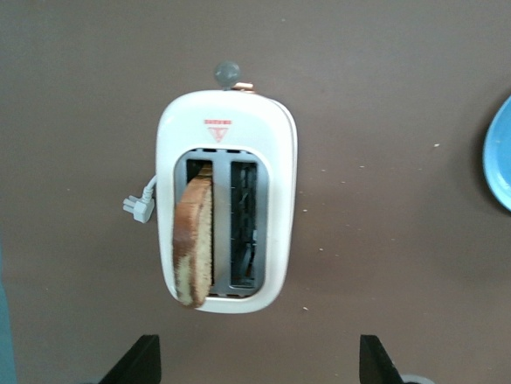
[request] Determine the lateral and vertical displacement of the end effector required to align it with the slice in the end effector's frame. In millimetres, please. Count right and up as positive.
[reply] (-60, 56)
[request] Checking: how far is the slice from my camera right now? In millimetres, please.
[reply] 265
